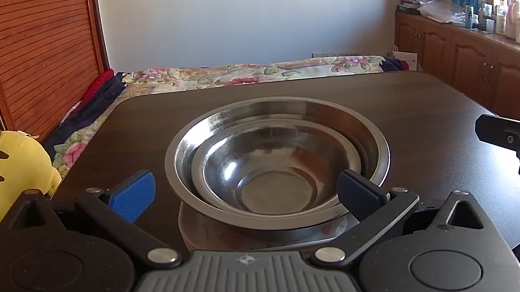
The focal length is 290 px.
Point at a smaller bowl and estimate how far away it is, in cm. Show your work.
Position in the image: (272, 166)
Opposite edges: (191, 166), (361, 166)
Size in the image = 361 - 191 = 170 px
Actual size ~ 13.7 cm
Distance from the camera = focal length * actual size / size in the image = 290 * 13.7 / 170 = 23.4 cm
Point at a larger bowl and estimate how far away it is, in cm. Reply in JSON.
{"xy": [350, 123], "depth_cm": 24.7}
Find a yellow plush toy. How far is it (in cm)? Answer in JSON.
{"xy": [24, 165], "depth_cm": 51.1}
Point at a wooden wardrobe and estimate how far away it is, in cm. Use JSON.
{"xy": [21, 39], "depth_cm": 69.2}
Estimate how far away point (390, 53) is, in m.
2.079
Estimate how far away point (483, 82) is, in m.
1.167
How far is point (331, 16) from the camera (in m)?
2.140
